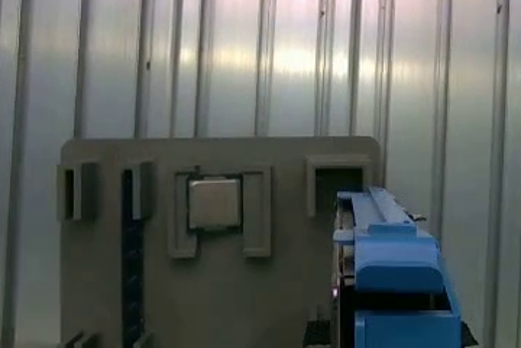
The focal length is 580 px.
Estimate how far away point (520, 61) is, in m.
0.394
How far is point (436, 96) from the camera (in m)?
0.391
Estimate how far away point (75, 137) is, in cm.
38.2
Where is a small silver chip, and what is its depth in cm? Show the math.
Location: (214, 202)
Opposite edges: (214, 177), (214, 231)
Apparent span = 231 - 177 = 54 px
True span ≈ 3.4 cm
Distance from the camera = focal length × true span / apparent span = 580 × 3.4 / 54 = 36.5 cm
